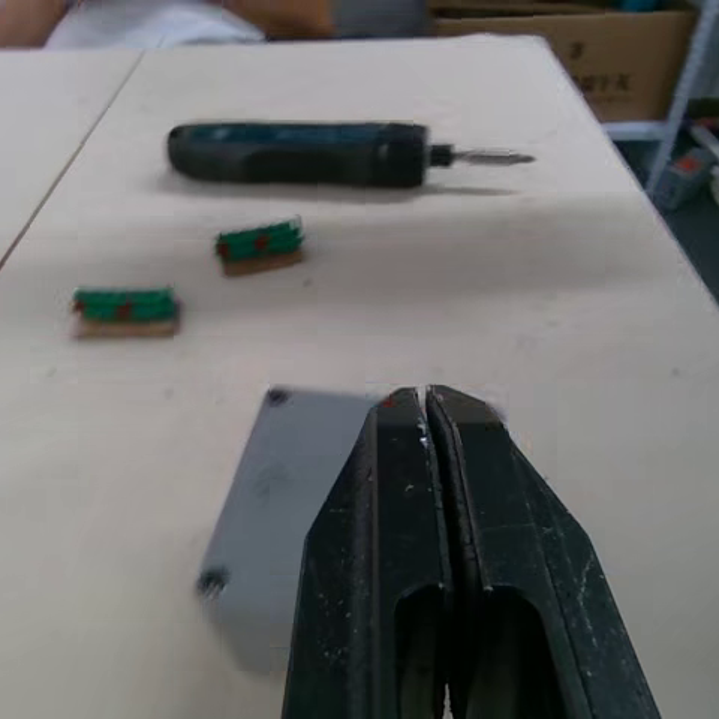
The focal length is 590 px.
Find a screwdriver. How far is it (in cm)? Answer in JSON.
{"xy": [346, 153], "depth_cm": 36.6}
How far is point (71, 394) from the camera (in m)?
0.262
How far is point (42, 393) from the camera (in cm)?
26.3
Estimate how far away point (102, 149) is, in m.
0.430
